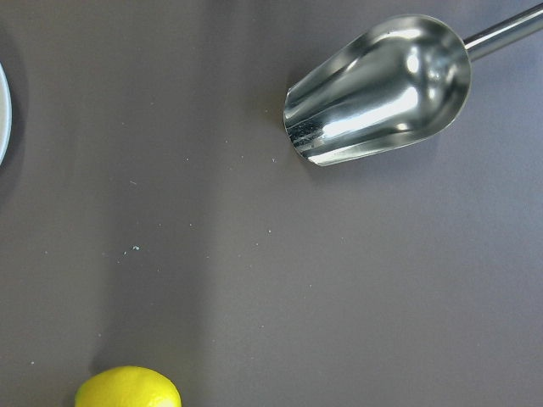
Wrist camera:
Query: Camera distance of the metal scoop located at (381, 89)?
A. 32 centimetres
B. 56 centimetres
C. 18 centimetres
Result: A. 32 centimetres
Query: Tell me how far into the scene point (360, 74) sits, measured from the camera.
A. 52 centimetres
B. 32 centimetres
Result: B. 32 centimetres
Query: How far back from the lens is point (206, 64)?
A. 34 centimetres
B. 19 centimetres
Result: A. 34 centimetres
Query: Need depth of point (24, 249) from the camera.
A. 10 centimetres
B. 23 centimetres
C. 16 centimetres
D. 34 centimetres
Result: D. 34 centimetres
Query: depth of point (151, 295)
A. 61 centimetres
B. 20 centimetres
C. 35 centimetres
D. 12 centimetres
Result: C. 35 centimetres
